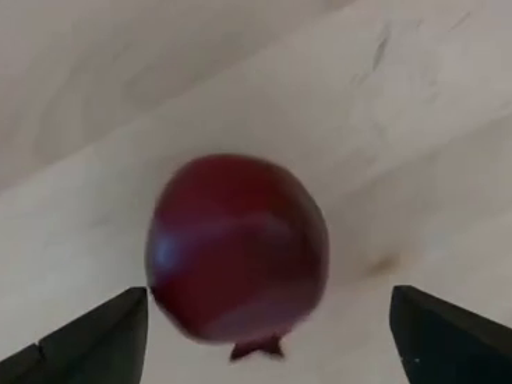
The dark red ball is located 0.7 in from the end effector's fingertips.
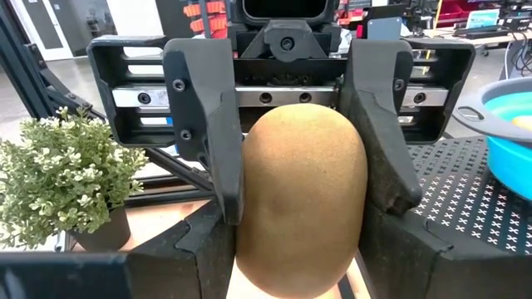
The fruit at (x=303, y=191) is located 1.1 in from the end effector's fingertips.
